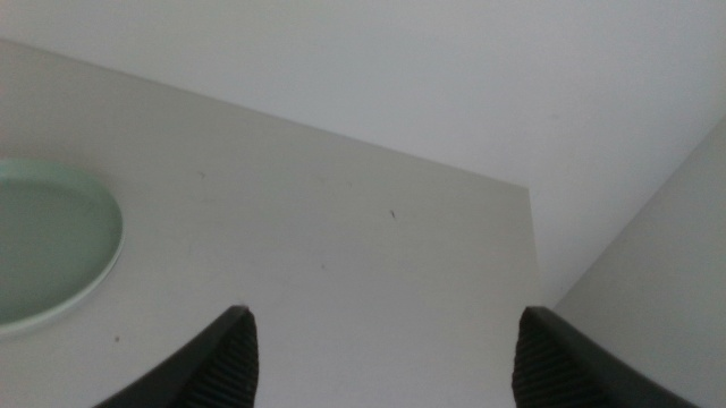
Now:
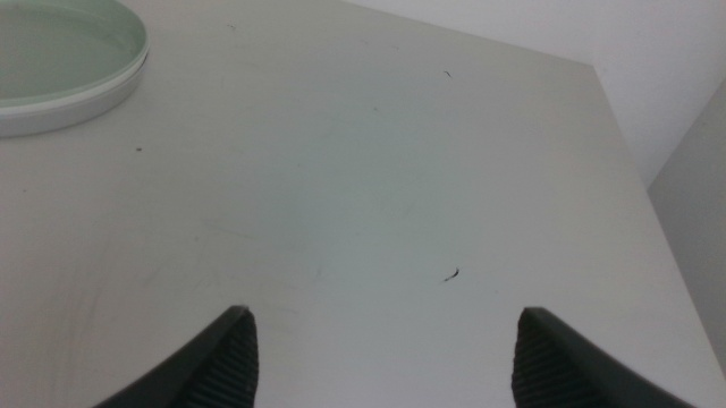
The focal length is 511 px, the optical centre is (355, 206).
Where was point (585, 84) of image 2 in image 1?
[516, 216]
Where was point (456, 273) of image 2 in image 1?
out of view
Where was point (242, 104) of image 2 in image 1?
[206, 280]
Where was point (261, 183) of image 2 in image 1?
hidden
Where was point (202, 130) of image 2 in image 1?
[171, 318]
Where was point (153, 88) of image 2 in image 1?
[130, 268]
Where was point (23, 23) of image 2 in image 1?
[14, 198]
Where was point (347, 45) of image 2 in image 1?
[306, 187]
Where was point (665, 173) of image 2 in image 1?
[592, 271]
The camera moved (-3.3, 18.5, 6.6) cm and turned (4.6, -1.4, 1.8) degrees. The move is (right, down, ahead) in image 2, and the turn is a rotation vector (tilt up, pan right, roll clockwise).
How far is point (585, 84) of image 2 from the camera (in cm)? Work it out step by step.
Match in image 1: (516, 216)
Lens distortion: small
With the camera's turn undone = (516, 216) rotated by (-4.6, 1.4, -1.8) degrees = (531, 252)
Shift in y = 252 - 84 = 168 px
Pixels from centre = 252 - 206 = 46 px
Depth = (focal length * move down - pixels from centre * move ahead) / shift = (511 * 18.5 - 46 * 6.6) / 168 = (9453.5 - 303.6) / 168 = 9149.9 / 168 = 54.5 cm
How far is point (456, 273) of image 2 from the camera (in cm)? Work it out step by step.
Match in image 1: out of view, so can't triangulate
Depth by eye ~ 29.5 cm
